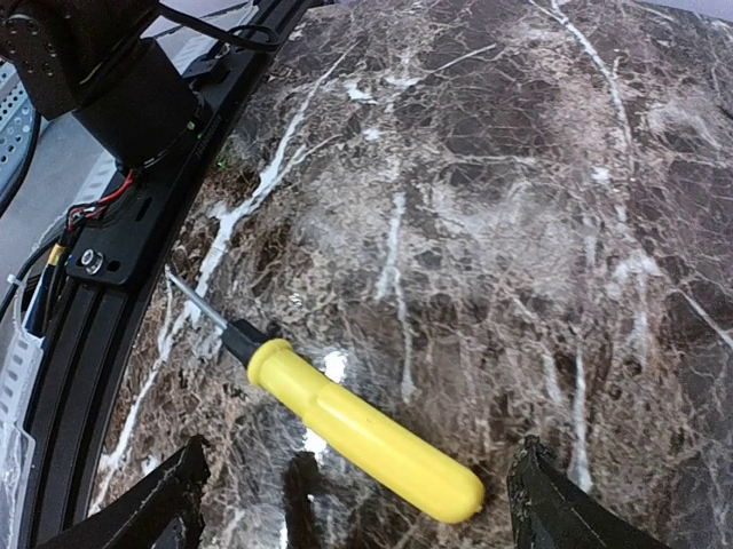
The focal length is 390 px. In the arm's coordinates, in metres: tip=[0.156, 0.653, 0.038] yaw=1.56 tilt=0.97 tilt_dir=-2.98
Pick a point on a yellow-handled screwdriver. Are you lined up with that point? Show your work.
Yellow-handled screwdriver: at (367, 437)
Going straight down, the gripper lands at: (364, 473)
Error right in the picture ≈ 0.001 m
Error up in the picture ≈ 0.011 m
Picture right, in the arm's axes = (cos(yaw), sin(yaw)) = (cos(1.56), sin(1.56)) = (0.011, 1.000)
Picture up, in the arm's axes = (-sin(yaw), cos(yaw)) = (-1.000, 0.011)
Move = error right × picture right + error up × picture up = 0.001 × (0.011, 1.000) + 0.011 × (-1.000, 0.011) = (-0.011, 0.001) m
New position = tip + move = (0.156, 0.653) + (-0.011, 0.001) = (0.145, 0.654) m
Length of the move = √((-0.011)² + 0.001²) = 0.011 m
Lined up (within 0.02 m)? 0.011 < 0.02, so yes
